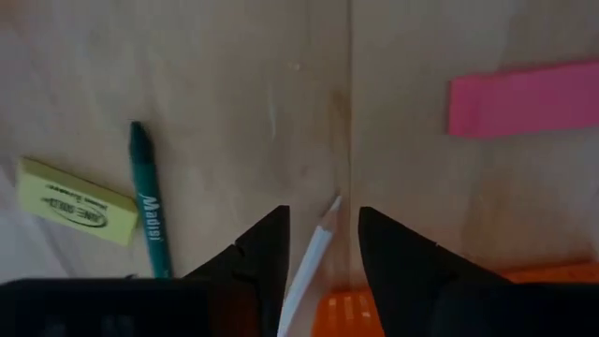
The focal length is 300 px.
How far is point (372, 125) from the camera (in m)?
0.11
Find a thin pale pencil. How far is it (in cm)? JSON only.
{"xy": [314, 253], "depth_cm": 13.5}
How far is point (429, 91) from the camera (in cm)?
10.3
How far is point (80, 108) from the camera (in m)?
0.11
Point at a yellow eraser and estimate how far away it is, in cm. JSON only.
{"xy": [76, 202], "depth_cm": 12.1}
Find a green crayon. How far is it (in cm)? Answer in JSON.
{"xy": [149, 225], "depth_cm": 12.4}
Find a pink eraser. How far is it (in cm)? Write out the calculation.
Pixel: (524, 98)
Edge pixels: (520, 70), (526, 132)
Apparent size = sqrt((526 - 520)**2 + (132 - 70)**2) = 62 px
True size ~ 2.2 cm
Depth = focal length * true size / apparent size = 300 * 2.2 / 62 = 10.6 cm
